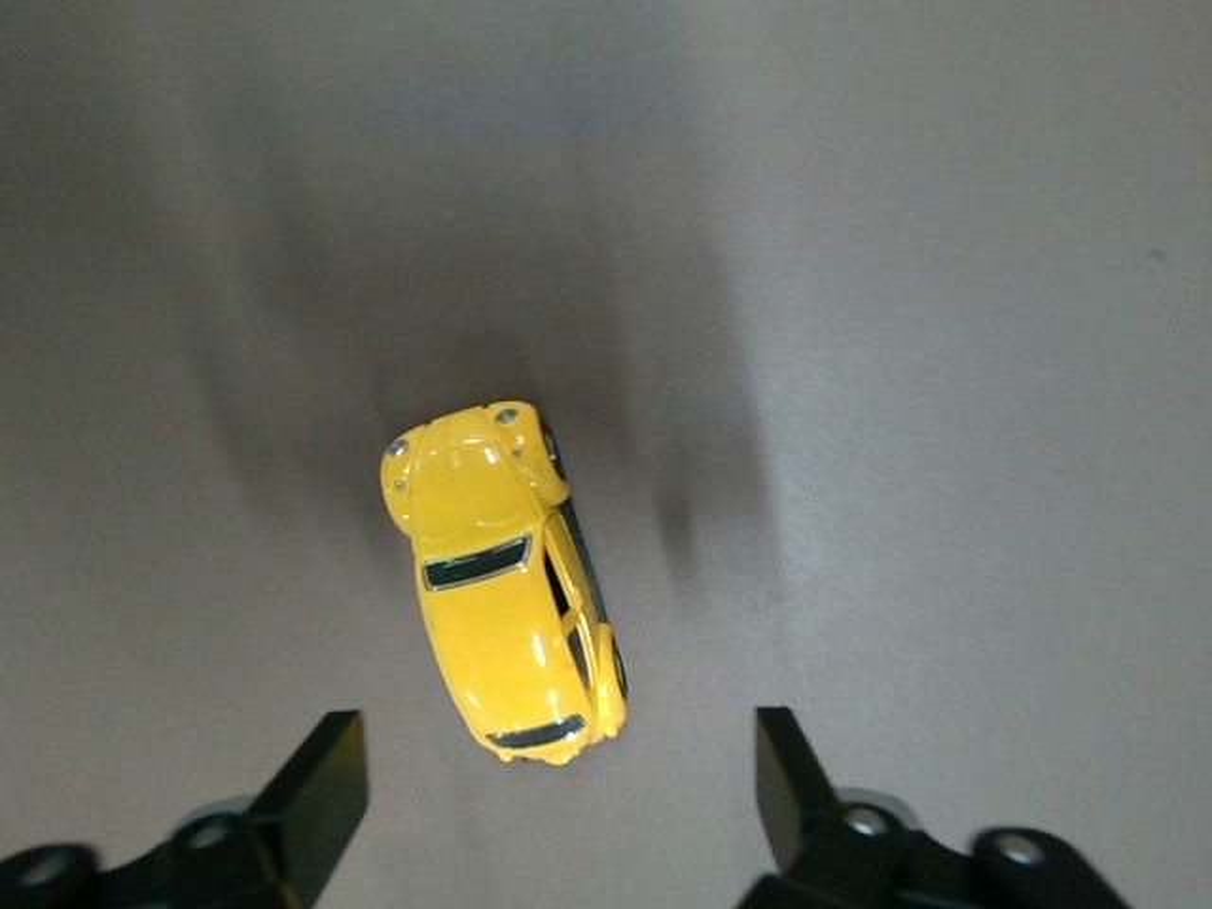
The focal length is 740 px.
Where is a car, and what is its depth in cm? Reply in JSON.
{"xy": [499, 588], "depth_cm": 16.8}
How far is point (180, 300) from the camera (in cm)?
20.7
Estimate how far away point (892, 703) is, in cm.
22.0
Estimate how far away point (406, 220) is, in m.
0.201
